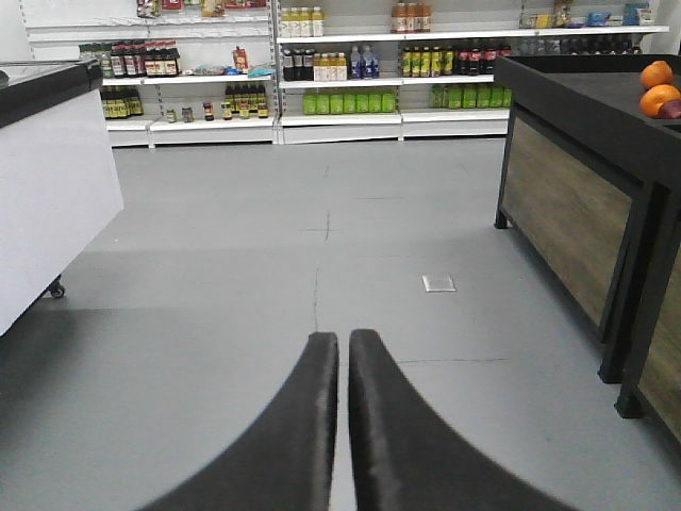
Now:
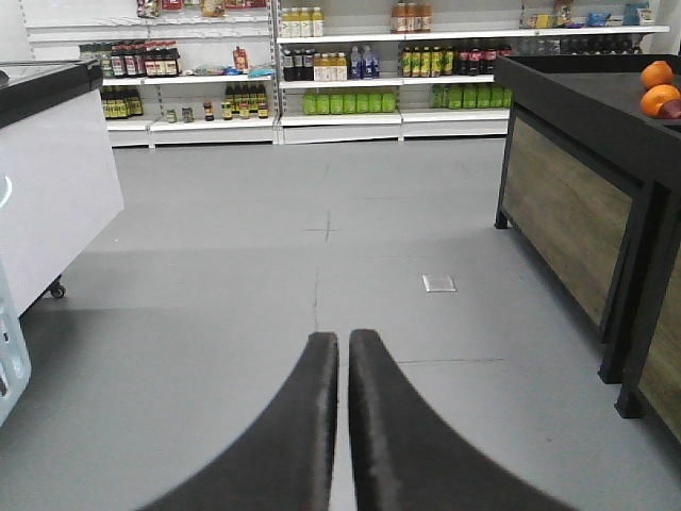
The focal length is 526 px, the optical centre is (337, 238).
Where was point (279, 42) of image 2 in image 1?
[279, 41]
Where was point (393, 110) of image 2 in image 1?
[392, 110]
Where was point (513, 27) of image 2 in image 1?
[513, 27]
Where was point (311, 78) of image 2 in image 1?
[311, 78]
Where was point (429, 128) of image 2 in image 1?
[429, 128]
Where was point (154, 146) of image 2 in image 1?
[154, 146]
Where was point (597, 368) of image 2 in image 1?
[597, 368]
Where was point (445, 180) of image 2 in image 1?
[445, 180]
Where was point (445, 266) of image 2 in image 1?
[445, 266]
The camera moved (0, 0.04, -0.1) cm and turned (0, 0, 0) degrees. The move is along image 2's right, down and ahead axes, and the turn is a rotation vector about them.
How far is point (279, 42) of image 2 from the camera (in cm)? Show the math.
Match in image 1: (279, 41)
Lens distortion: small
Without the rotation = (279, 41) rotated by (0, 0, 0) degrees = (279, 41)
Shift in y = 41 − 42 = -1 px, too small to triangulate
Depth ≈ 373.6 cm
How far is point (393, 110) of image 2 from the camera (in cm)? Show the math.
Match in image 1: (392, 110)
Lens distortion: small
Without the rotation = (392, 110) rotated by (0, 0, 0) degrees = (392, 110)
Shift in x = 392 − 393 = -1 px, too small to triangulate
Depth ≈ 405.2 cm
